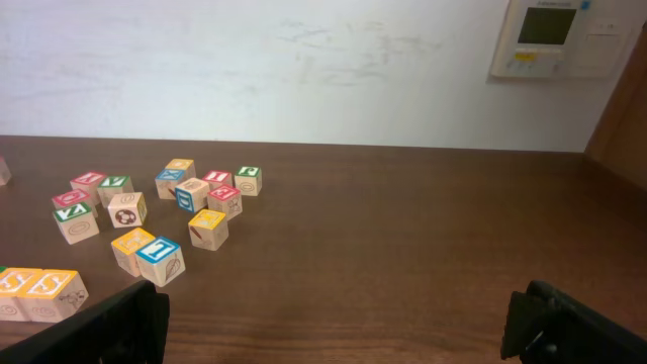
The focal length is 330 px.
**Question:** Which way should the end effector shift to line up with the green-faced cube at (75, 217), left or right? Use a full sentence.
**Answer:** Relative to the end effector, the green-faced cube at (75, 217) falls on the left.

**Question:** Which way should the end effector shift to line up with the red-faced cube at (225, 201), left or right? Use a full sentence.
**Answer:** Relative to the end effector, the red-faced cube at (225, 201) falls on the left.

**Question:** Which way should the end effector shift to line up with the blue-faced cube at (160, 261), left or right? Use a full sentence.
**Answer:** Relative to the end effector, the blue-faced cube at (160, 261) falls on the left.

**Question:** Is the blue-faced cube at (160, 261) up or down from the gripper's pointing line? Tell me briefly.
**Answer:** Move down.

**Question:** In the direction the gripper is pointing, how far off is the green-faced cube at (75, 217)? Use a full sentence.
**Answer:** Measured along the approach axis, the fingertips are short of the green-faced cube at (75, 217) by 229 mm.

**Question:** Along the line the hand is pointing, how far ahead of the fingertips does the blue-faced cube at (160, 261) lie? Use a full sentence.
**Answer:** The fingertips would draw even with the blue-faced cube at (160, 261) after a forward move of 168 mm.

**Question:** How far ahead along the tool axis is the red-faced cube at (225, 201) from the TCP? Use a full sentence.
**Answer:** Looking down the gripper's axis, the fingertips are behind the red-faced cube at (225, 201) by 275 mm.

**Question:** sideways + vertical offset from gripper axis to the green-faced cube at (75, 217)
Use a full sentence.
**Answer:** The gripper should go 267 mm to the left and 110 mm down.

